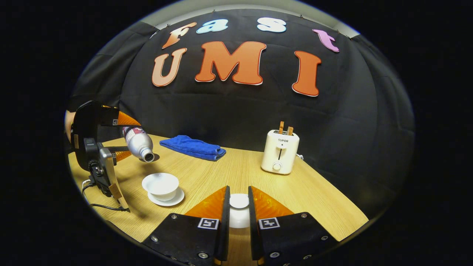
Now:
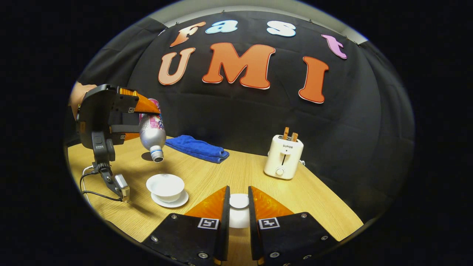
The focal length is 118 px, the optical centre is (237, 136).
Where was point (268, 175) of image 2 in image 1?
[265, 170]
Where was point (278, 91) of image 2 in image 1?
[271, 86]
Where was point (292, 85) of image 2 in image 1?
[285, 80]
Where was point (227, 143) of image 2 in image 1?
[224, 141]
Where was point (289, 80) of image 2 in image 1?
[282, 75]
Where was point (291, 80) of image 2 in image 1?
[284, 75]
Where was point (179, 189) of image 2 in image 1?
[173, 187]
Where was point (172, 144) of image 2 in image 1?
[168, 144]
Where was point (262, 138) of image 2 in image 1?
[258, 134]
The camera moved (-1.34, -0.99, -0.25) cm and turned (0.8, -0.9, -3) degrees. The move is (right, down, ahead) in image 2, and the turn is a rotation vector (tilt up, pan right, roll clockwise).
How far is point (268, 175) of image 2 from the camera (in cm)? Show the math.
Same point in image 1: (265, 170)
Lens distortion: too large to triangulate
Depth by eye ≈ 44.4 cm
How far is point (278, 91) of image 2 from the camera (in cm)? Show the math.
Same point in image 1: (271, 86)
Lens distortion: too large to triangulate
Depth by eye ≈ 52.4 cm
